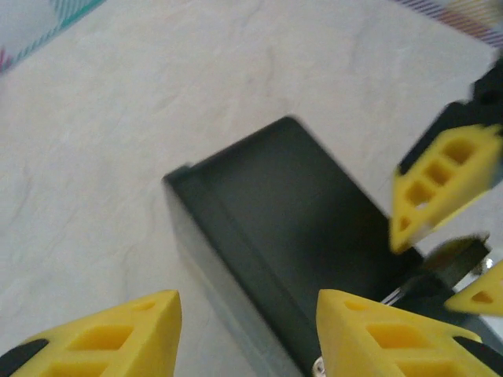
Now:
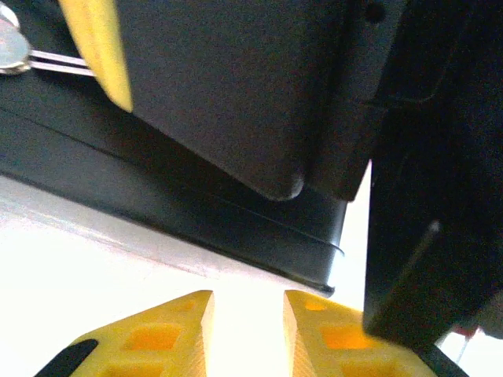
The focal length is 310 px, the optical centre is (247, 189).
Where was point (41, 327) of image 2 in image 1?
out of view
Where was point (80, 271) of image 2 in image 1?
out of view
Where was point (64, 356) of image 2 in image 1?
on the gripper
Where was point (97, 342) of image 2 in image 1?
on the gripper
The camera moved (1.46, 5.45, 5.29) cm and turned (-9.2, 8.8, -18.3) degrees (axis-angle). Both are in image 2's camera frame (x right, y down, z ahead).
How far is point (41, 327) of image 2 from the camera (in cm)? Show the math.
In image 1: out of view, so can't triangulate
Estimated depth ≈ 21.2 cm
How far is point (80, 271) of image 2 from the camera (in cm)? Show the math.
In image 1: out of view, so can't triangulate
Estimated depth ≈ 22.7 cm
